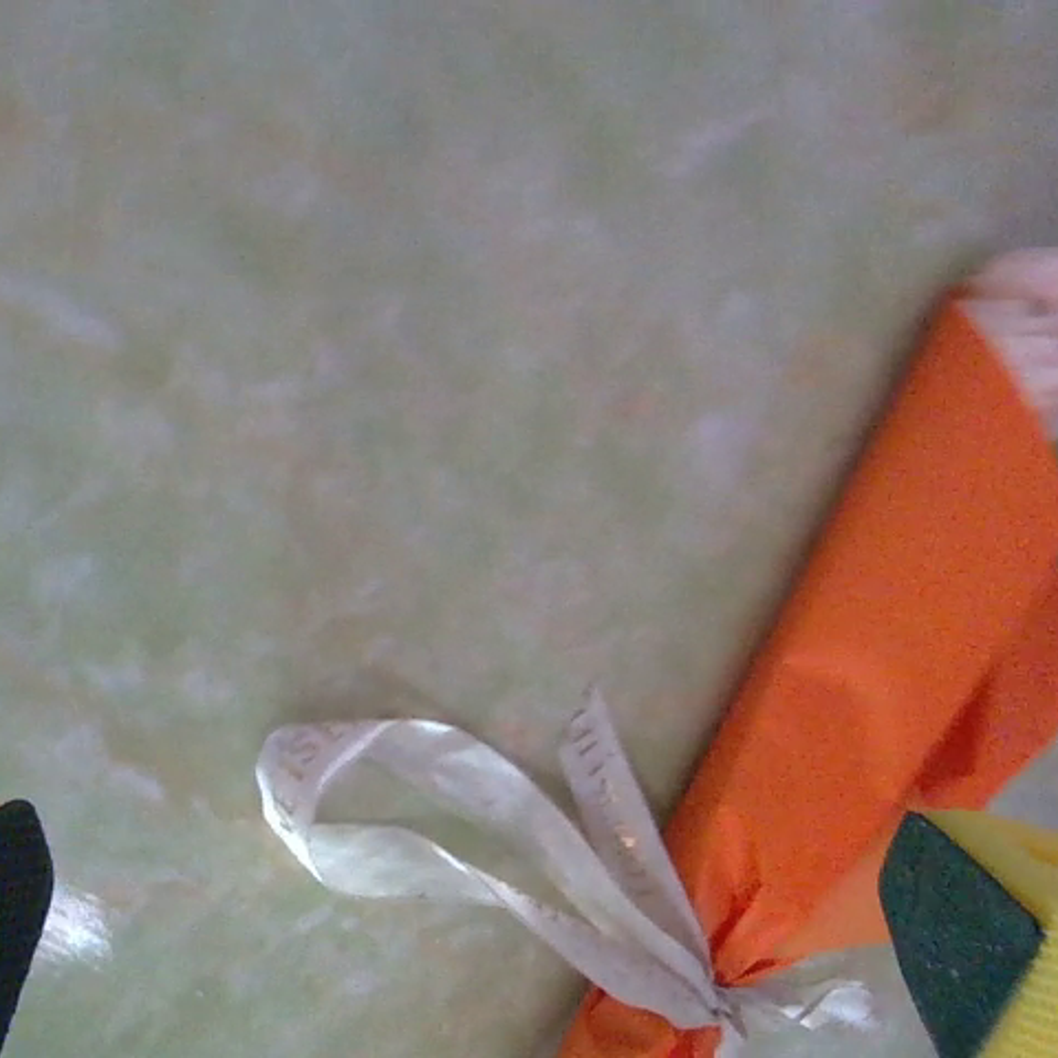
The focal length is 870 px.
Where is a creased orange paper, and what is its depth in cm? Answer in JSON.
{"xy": [933, 649], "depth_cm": 33.4}
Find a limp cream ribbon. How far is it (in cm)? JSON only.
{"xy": [635, 937], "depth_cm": 31.6}
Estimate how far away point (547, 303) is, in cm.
26.2
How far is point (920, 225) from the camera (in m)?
0.346
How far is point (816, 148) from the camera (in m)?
0.303
